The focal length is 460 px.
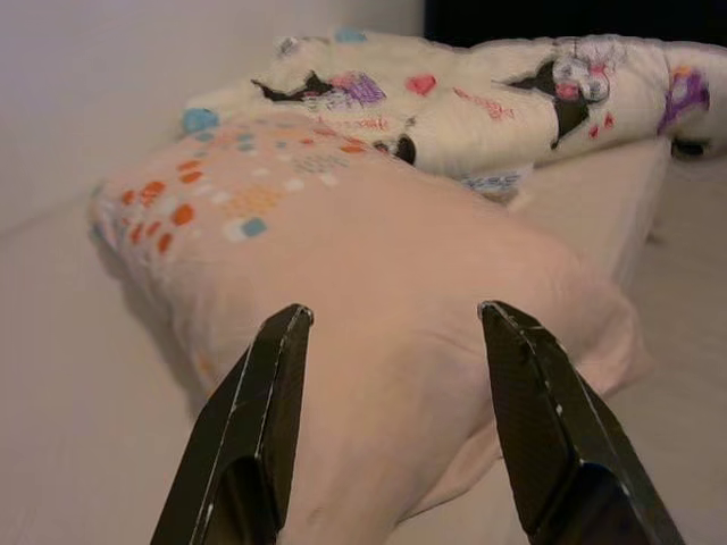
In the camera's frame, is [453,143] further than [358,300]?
Yes

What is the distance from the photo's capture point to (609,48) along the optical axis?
89.6 cm

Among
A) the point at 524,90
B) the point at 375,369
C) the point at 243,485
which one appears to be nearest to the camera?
the point at 243,485

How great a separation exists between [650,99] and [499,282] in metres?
0.703

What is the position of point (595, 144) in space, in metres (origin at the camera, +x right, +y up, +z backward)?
(0.422, 0.234, -0.860)

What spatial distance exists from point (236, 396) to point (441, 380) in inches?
11.87

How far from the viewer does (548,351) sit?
0.284 feet

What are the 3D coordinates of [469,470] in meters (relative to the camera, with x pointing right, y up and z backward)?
(0.091, -0.178, -0.415)

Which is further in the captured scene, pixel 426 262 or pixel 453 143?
pixel 453 143

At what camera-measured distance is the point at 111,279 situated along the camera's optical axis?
2.091 ft

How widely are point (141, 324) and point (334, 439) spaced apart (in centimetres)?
36.0

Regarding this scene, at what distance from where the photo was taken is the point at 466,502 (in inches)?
15.79

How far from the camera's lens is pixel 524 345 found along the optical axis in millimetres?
90

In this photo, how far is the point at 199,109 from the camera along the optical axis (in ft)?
2.995

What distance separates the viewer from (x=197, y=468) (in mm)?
67

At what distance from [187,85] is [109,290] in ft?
1.639

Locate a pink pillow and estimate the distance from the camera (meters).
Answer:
[340,262], 0.399 meters

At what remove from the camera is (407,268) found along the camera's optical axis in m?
0.395
